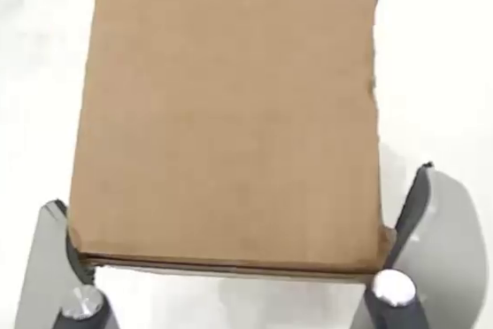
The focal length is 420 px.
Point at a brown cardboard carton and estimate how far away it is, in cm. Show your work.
Location: (227, 144)
Edge pixels: (79, 131), (376, 121)
Size in the image = √((376 - 79)² + (131 - 121)²) = 297 px
Real size ≈ 7.6 cm
Depth = focal length · real size / size in the image = 420 · 7.6 / 297 = 10.7 cm
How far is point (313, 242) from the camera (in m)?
0.10
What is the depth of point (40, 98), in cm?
32.3
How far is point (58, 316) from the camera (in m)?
0.08
